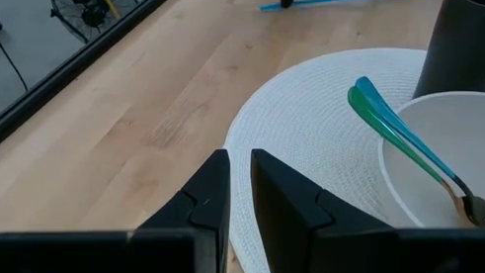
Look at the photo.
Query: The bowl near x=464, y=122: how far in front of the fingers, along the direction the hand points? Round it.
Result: 13 cm
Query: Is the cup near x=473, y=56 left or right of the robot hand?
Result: right
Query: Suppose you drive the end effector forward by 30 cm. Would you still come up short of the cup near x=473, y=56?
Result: nope
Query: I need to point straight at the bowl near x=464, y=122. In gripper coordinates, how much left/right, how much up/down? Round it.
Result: 19 cm to the right and 4 cm down
